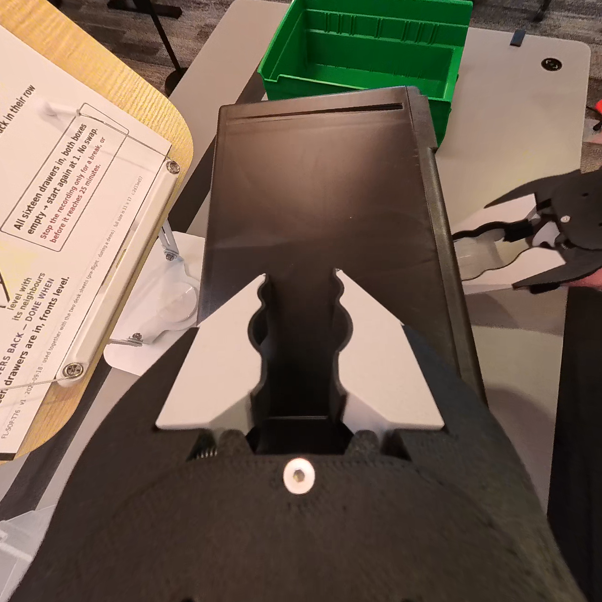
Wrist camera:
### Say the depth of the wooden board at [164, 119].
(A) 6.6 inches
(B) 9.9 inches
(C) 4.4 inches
B

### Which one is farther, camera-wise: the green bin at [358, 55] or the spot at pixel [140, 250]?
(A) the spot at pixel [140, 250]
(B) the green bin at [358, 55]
B

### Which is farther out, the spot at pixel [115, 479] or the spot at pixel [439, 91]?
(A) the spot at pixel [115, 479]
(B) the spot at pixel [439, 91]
B

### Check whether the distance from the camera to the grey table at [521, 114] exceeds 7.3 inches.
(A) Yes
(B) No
A

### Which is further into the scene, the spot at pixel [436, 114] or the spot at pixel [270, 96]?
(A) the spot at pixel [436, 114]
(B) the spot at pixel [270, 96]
B

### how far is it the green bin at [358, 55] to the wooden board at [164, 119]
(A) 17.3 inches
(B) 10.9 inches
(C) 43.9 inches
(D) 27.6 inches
A

